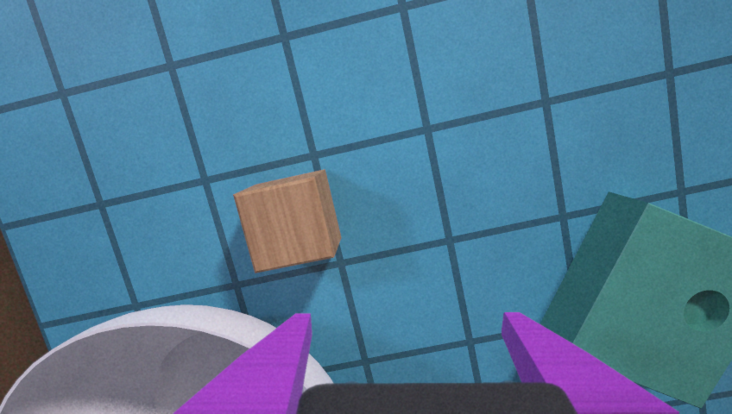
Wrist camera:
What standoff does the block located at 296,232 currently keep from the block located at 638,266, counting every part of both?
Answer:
115 millimetres
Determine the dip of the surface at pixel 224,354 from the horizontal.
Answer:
0°
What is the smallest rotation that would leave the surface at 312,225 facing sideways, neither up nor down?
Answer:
90°
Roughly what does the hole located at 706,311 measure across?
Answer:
19 millimetres
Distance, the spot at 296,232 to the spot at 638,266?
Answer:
149 millimetres
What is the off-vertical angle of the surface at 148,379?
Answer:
47°
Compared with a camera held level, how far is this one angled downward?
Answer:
79°
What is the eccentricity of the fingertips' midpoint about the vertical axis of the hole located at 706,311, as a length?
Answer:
134 millimetres
